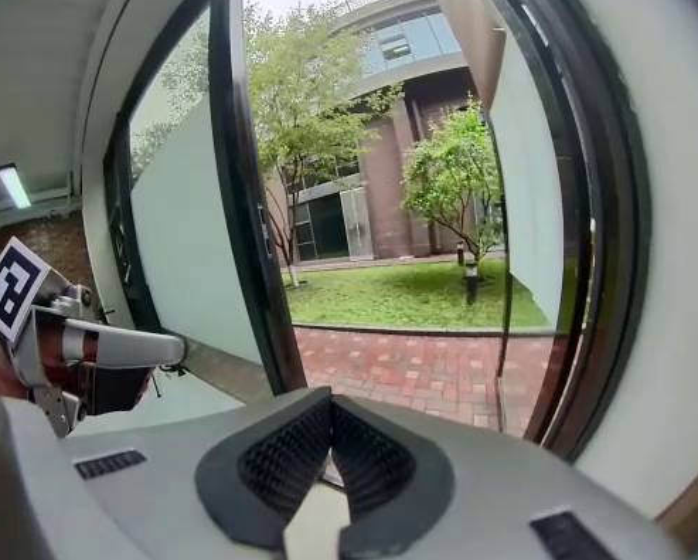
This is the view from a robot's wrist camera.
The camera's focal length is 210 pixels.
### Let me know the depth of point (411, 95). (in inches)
205.9 inches

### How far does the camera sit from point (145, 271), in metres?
1.288 metres

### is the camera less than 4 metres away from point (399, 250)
No

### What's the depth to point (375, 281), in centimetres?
432.3 centimetres

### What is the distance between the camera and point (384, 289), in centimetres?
365.5 centimetres

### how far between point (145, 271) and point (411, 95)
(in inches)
302.2 inches

